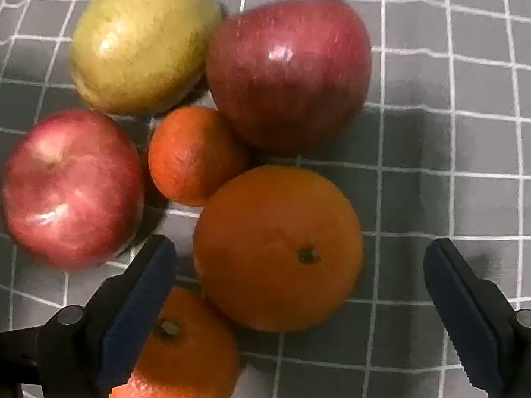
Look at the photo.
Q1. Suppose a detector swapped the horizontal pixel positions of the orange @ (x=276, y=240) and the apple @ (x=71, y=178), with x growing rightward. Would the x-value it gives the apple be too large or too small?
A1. too large

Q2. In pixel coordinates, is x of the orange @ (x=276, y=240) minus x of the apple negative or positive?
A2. positive

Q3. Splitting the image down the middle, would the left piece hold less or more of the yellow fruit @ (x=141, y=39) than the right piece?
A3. more

